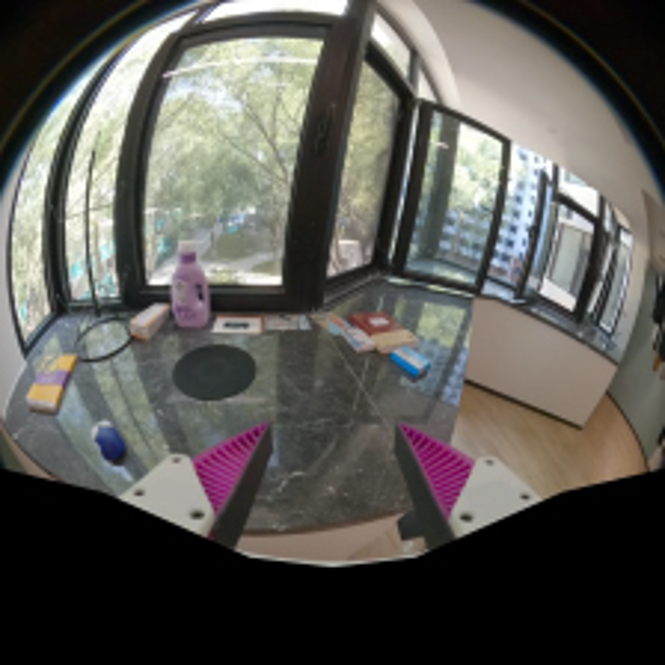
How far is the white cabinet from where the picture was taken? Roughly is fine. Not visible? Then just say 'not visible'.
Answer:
Roughly 164 cm
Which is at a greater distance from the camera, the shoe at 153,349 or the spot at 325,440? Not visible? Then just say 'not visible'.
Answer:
not visible
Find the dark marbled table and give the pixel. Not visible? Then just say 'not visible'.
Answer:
328,402
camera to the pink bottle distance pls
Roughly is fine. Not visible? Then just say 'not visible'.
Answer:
Roughly 68 cm
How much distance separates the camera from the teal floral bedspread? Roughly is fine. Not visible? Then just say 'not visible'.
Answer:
not visible
